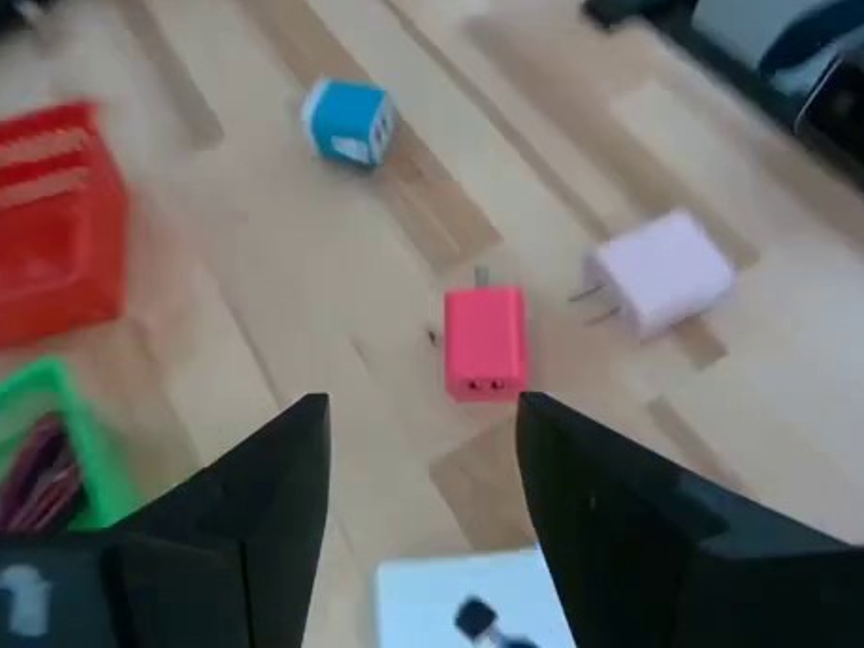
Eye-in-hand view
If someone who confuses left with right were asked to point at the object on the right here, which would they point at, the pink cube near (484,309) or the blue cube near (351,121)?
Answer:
The blue cube.
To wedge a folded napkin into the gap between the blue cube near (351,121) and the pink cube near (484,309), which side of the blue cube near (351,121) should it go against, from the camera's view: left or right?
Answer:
Right.
